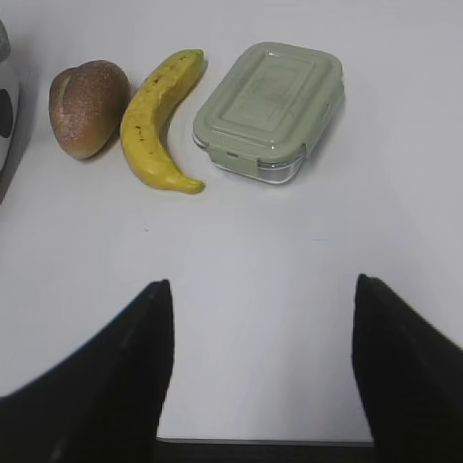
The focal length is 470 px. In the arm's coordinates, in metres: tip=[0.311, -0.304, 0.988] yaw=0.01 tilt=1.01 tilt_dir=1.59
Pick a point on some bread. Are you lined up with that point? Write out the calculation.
Bread: at (87, 106)
Spot straight below the gripper: (262, 446)
Error right in the picture ≈ -0.159 m
Error up in the picture ≈ 0.288 m
Picture right, in the arm's axes = (cos(yaw), sin(yaw)) = (cos(0.01), sin(0.01)) = (1.000, 0.010)
Picture up, in the arm's axes = (-sin(yaw), cos(yaw)) = (-0.010, 1.000)
Move = error right × picture right + error up × picture up = -0.159 × (1.000, 0.010) + 0.288 × (-0.010, 1.000) = (-0.162, 0.286) m
Target = tip + move = (0.311, -0.304) + (-0.162, 0.286) = (0.149, -0.018) m
Distance to move = √((-0.162)² + 0.286²) = 0.329 m
Lined up (within 0.02 m)? 0.329 ≥ 0.02, so no
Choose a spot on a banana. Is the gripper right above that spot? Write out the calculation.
Banana: at (160, 121)
Spot straight below the gripper: (262, 446)
Error right in the picture ≈ -0.097 m
Error up in the picture ≈ 0.295 m
Picture right, in the arm's axes = (cos(yaw), sin(yaw)) = (cos(0.01), sin(0.01)) = (1.000, 0.010)
Picture up, in the arm's axes = (-sin(yaw), cos(yaw)) = (-0.010, 1.000)
Move = error right × picture right + error up × picture up = -0.097 × (1.000, 0.010) + 0.295 × (-0.010, 1.000) = (-0.100, 0.294) m
Target = tip + move = (0.311, -0.304) + (-0.100, 0.294) = (0.211, -0.010) m
Distance to move = √((-0.100)² + 0.294²) = 0.311 m
Lined up (within 0.02 m)? 0.311 ≥ 0.02, so no
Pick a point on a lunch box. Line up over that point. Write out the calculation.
Lunch box: at (270, 108)
Spot straight below the gripper: (262, 446)
Error right in the picture ≈ 0.012 m
Error up in the picture ≈ 0.257 m
Picture right, in the arm's axes = (cos(yaw), sin(yaw)) = (cos(0.01), sin(0.01)) = (1.000, 0.010)
Picture up, in the arm's axes = (-sin(yaw), cos(yaw)) = (-0.010, 1.000)
Move = error right × picture right + error up × picture up = 0.012 × (1.000, 0.010) + 0.257 × (-0.010, 1.000) = (0.009, 0.257) m
Target = tip + move = (0.311, -0.304) + (0.009, 0.257) = (0.320, -0.047) m
Distance to move = √(0.009² + 0.257²) = 0.257 m
Lined up already (within 0.02 m)? 0.257 ≥ 0.02, so no
